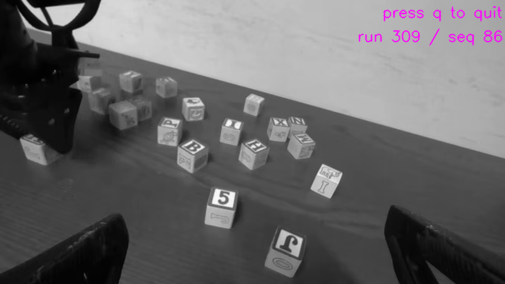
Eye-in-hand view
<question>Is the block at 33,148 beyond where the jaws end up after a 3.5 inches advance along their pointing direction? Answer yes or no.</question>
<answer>Yes.</answer>
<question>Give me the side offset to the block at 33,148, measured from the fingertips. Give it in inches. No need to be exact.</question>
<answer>10 inches left.</answer>
